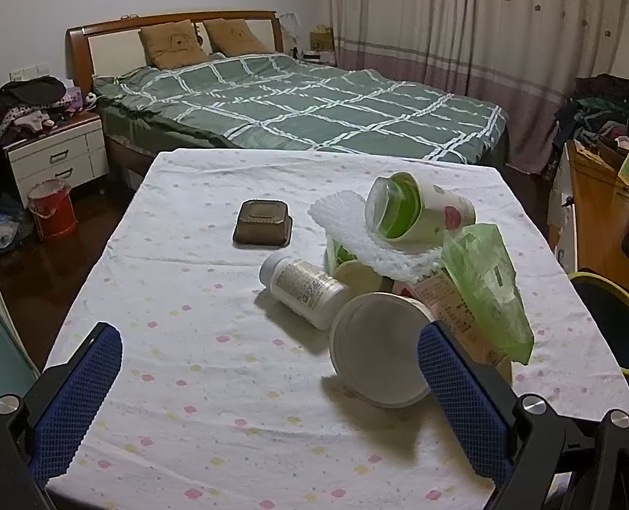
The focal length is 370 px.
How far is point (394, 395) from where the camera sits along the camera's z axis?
276 mm

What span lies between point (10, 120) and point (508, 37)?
3551mm

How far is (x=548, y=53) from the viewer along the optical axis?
2.19 metres

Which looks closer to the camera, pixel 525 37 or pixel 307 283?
pixel 307 283

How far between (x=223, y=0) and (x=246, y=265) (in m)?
2.87

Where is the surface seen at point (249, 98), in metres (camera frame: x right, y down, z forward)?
(-0.314, -0.788, 1.705)

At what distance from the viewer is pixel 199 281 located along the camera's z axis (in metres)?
0.38

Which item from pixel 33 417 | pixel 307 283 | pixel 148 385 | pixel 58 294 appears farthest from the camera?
pixel 58 294

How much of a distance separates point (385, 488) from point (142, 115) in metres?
1.79

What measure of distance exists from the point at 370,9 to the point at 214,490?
3689 mm

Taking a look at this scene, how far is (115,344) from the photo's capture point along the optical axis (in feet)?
0.32

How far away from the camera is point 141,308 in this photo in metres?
0.34

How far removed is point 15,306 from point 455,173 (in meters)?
1.68

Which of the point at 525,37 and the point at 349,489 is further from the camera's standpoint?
the point at 525,37

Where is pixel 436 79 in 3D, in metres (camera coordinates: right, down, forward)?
(1.142, -1.540, 2.888)

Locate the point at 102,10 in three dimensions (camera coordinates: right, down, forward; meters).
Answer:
(-1.313, -1.564, 1.653)

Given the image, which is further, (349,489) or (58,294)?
(58,294)

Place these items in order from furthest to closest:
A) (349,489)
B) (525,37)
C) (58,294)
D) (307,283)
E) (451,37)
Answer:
1. (451,37)
2. (525,37)
3. (58,294)
4. (307,283)
5. (349,489)

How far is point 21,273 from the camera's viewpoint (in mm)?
1332

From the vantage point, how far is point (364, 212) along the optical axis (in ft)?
1.22

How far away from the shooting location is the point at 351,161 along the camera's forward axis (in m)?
0.62

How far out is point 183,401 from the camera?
26.4cm

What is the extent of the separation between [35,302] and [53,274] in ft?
0.59
